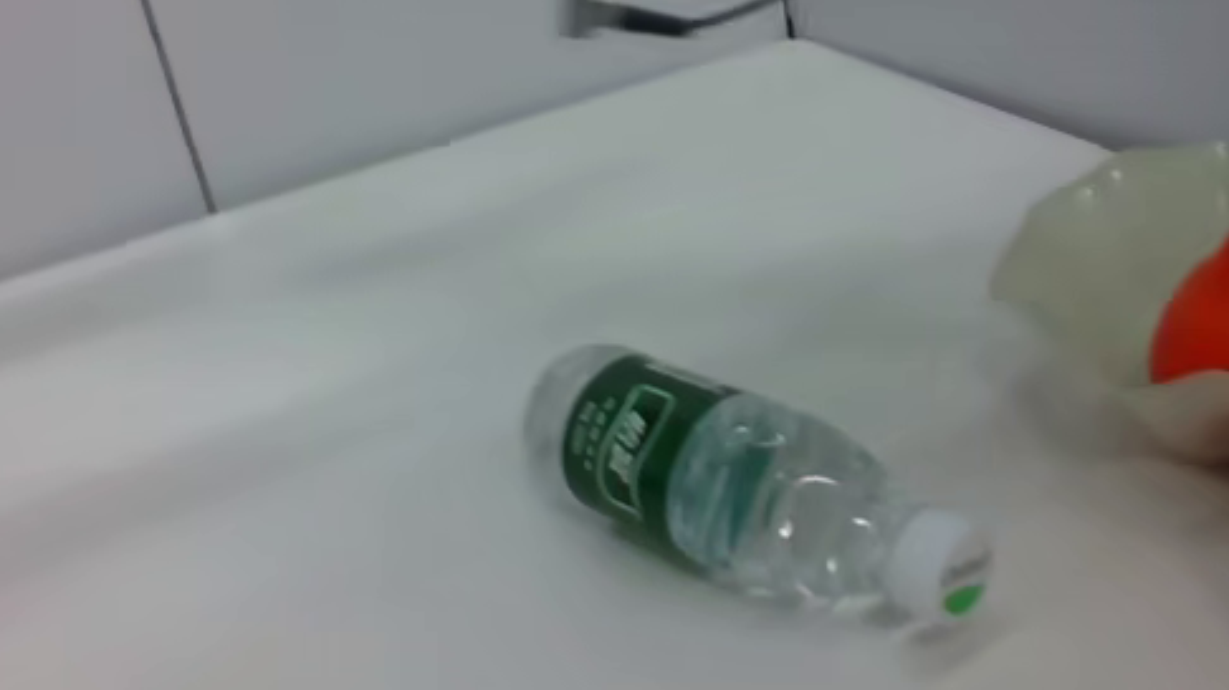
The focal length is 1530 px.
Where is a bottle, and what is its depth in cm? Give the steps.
Position in the image: (752, 499)
Edges: (718, 584), (793, 410)
Size in the image = √((793 − 718)² + (584 − 410)²) = 189 px
Real size ≈ 6.3 cm
Distance from the camera = focal length × real size ÷ size in the image = 1530 × 6.3 ÷ 189 = 51.0 cm
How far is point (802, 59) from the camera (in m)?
1.004
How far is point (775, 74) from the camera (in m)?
0.988
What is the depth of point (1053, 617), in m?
0.477
